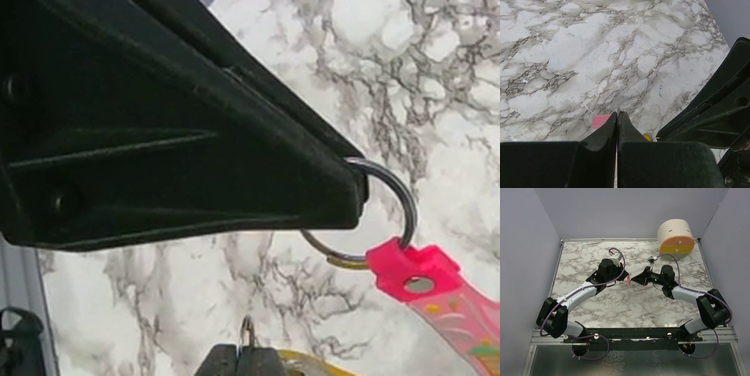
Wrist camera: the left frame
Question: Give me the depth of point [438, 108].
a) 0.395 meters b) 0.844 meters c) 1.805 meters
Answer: a)

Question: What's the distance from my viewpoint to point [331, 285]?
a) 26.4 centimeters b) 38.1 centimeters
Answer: b)

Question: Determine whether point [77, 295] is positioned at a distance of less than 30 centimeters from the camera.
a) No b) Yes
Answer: a)

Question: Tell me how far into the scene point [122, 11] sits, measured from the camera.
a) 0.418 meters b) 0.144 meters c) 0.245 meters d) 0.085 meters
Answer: b)

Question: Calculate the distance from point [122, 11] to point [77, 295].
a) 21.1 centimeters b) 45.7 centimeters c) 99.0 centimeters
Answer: b)

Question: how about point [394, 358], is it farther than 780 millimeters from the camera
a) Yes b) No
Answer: b)

